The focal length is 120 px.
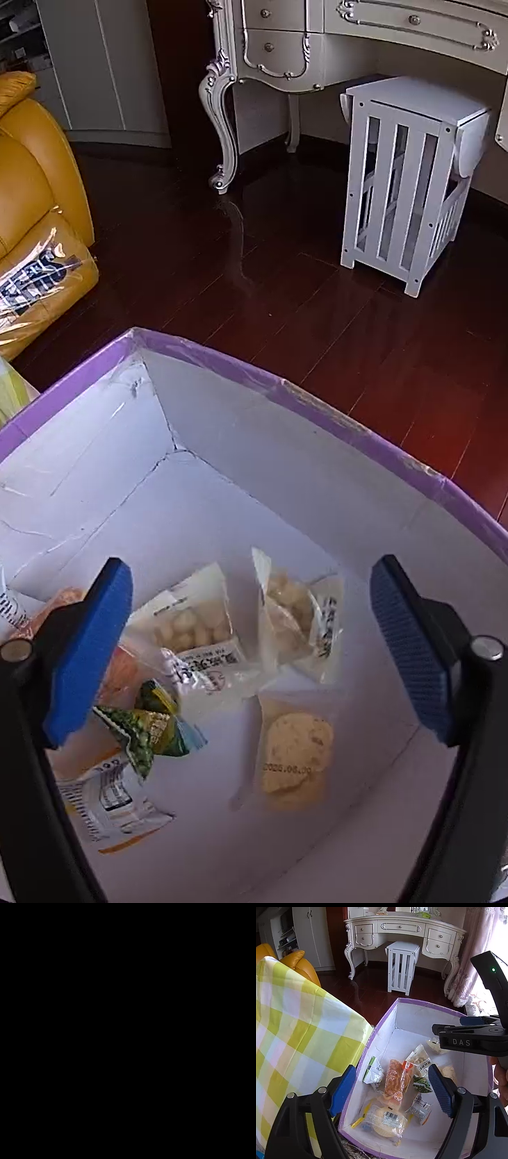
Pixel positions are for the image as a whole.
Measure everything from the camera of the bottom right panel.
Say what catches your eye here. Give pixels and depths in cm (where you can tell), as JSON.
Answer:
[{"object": "yellow-checked tablecloth", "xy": [285, 1033]}, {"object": "dressing table", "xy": [401, 928]}, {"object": "orange bread packet", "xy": [395, 1081], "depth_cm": 22.9}, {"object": "white stool", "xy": [401, 967], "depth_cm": 92.8}]

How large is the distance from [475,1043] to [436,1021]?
217 millimetres

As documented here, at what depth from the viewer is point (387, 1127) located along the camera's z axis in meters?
0.167

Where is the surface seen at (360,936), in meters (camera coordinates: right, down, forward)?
(-0.248, -0.980, 0.911)

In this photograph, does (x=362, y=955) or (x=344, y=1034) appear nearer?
(x=344, y=1034)

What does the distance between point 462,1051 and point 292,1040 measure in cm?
26.8

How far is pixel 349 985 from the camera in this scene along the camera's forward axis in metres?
1.320

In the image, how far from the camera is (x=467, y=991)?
831mm

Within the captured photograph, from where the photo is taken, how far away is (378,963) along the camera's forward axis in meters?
1.559

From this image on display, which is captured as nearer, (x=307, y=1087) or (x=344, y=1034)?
(x=307, y=1087)

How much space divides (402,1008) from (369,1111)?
0.809ft

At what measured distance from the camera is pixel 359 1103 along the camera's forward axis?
0.686 feet

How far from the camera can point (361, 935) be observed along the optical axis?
0.900 metres

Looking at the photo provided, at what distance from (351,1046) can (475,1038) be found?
162 millimetres

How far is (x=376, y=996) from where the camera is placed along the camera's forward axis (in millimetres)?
1182

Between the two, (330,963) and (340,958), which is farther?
(330,963)

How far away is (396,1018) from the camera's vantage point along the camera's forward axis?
0.325 meters

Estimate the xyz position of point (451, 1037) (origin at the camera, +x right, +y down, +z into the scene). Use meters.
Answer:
(0.073, 0.005, 0.112)
